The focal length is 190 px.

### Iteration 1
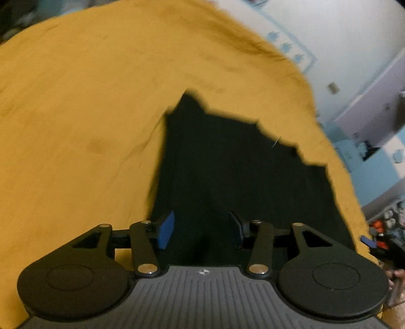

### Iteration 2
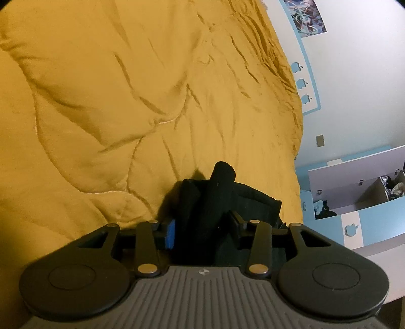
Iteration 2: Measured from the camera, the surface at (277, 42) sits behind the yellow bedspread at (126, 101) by 1033 millimeters.
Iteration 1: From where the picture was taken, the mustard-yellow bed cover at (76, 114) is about 217 millimeters away.
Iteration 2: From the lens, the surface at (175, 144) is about 154 millimeters away.
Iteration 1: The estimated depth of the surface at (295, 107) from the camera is 1036 millimeters.
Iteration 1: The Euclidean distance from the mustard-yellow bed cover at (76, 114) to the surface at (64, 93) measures 54 millimeters.
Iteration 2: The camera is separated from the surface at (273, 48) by 1123 millimeters.
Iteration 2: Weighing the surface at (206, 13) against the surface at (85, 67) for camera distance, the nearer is the surface at (85, 67).
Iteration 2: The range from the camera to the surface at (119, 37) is 113 millimeters.
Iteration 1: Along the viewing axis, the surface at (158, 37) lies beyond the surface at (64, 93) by 350 millimeters.
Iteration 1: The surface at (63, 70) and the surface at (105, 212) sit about 279 millimeters from each other.
